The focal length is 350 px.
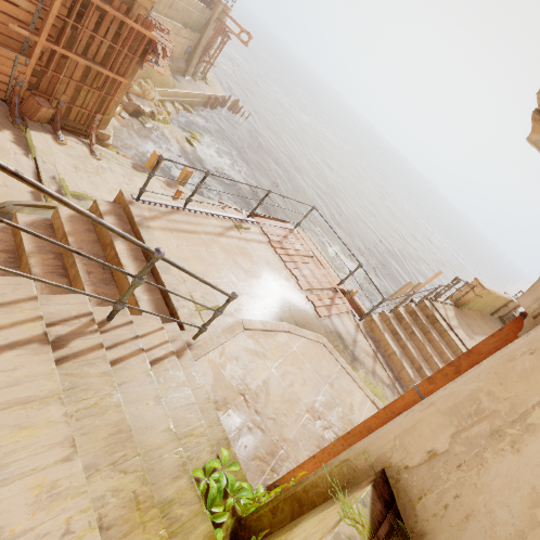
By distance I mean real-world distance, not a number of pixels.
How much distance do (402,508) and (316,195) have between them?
1672 inches

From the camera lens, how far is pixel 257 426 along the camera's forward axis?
4.64 m

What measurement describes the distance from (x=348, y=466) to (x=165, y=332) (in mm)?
2458

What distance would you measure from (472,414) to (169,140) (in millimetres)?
26337

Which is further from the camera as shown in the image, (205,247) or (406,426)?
(205,247)

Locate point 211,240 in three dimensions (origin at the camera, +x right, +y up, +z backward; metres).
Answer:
(-1.16, 0.63, -7.21)

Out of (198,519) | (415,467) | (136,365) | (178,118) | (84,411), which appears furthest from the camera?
(178,118)

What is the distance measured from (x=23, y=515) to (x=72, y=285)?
3961 millimetres

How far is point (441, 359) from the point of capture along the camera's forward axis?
29.6ft

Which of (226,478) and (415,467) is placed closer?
(415,467)

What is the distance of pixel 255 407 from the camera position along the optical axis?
4831 millimetres

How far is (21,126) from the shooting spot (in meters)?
10.9

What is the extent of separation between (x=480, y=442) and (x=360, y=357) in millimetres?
6095

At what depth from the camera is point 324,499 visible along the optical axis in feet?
8.53

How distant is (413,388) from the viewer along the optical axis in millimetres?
3077

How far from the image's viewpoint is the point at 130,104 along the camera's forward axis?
72.3ft

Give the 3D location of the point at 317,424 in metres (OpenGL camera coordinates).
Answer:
(0.73, -2.29, -5.34)

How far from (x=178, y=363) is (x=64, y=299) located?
135 cm

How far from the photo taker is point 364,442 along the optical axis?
8.26 ft

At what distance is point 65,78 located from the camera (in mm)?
11744

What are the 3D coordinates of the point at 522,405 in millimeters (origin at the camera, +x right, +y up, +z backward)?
(1352, -719, -1803)

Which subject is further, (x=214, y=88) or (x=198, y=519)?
(x=214, y=88)

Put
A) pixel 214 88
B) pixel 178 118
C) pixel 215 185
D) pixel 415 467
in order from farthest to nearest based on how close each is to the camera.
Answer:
pixel 214 88, pixel 178 118, pixel 215 185, pixel 415 467
